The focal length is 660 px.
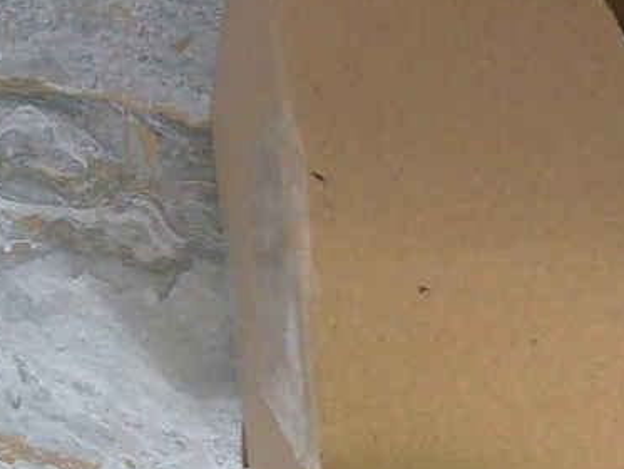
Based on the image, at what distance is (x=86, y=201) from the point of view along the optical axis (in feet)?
0.776

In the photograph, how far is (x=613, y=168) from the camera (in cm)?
10.6

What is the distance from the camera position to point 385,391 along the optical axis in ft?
0.297

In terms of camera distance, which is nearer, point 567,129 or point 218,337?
point 567,129

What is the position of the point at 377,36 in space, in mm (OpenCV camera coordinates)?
(9, -28, 96)

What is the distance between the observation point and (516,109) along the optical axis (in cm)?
10.1

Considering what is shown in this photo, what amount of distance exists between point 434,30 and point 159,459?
195 millimetres

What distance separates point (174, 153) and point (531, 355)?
174 millimetres

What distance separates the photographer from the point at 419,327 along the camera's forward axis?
93 mm

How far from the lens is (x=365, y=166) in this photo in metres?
0.093

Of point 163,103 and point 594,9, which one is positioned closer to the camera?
point 594,9

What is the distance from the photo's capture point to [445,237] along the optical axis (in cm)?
9.5

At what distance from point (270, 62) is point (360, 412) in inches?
2.08

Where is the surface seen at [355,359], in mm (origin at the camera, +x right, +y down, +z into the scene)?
(6, 17, 90)

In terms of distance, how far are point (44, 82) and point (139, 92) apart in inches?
1.28

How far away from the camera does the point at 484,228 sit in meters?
0.097

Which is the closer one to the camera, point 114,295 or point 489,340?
point 489,340

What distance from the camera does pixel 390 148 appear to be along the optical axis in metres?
0.095

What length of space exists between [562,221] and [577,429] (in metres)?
0.032

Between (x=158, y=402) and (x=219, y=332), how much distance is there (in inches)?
1.36

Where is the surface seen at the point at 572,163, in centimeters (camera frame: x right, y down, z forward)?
(4.1, -1.1, 10.3)
